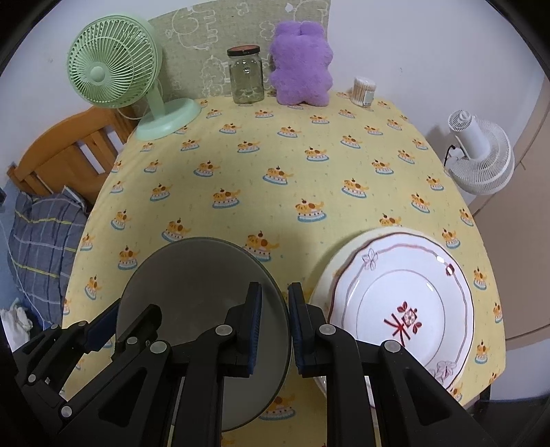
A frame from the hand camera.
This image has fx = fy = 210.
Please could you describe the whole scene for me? A table with a patterned yellow covering holds a grey bowl, some plates, a glass jar, a purple plush toy and a green fan. Black gripper parts reach in from the bottom of the view. A wooden chair stands to the left, and a white fan is off to the right of the table.
Is the white plate seen at (406, 303) out past 40 centimeters from the camera? Reply YES or NO. NO
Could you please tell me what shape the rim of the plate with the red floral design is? The rim of the plate is round.
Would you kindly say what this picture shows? It shows a robot's black gripper at a table set with a grey bowl and stacked plates, with a jar and a purple plush toy towards the back.
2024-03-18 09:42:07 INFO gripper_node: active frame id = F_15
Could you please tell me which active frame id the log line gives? F_15
